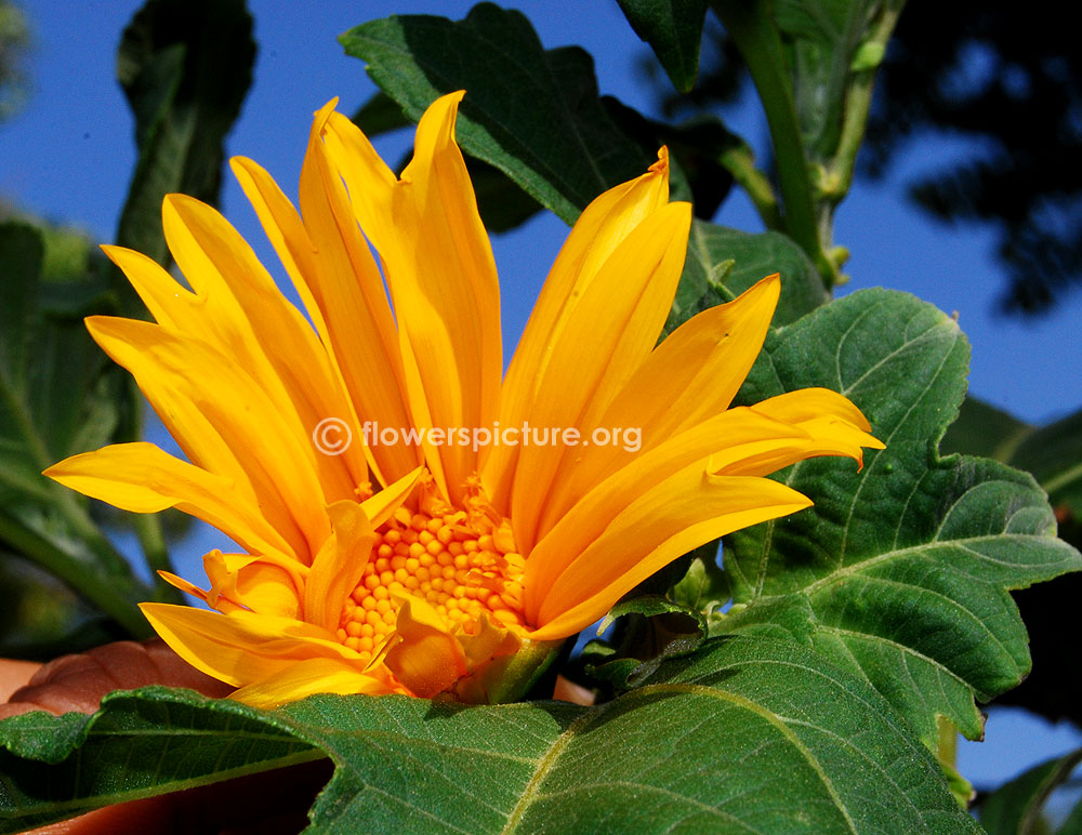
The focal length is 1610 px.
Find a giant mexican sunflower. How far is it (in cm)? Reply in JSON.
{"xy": [424, 366], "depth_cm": 22.9}
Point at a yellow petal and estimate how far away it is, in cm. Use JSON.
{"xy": [433, 281], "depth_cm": 22.4}
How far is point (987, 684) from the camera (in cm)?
21.4
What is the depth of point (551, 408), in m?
0.217
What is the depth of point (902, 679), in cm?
21.4
